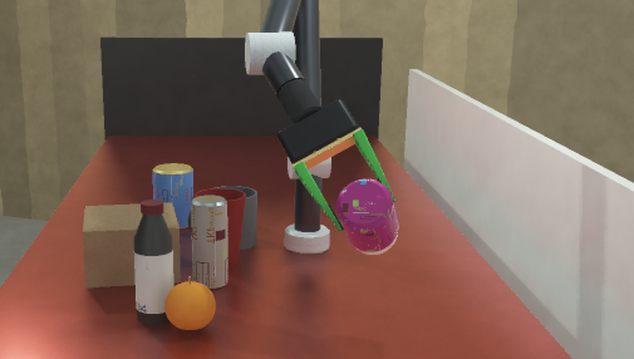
the can at [210, 241] camera distance: 120.5 centimeters
pixel [622, 207] camera distance: 113.4 centimeters
the bottle at [152, 264] camera distance: 108.0 centimeters
the jar at [368, 216] camera distance: 99.7 centimeters
pixel [328, 133] camera distance: 109.5 centimeters
pixel [201, 226] camera distance: 120.0 centimeters
distance the can at [210, 241] to the jar at [368, 216]: 30.3 centimeters
line length pixel [343, 264] to the bottle at [152, 264]: 37.9 centimeters
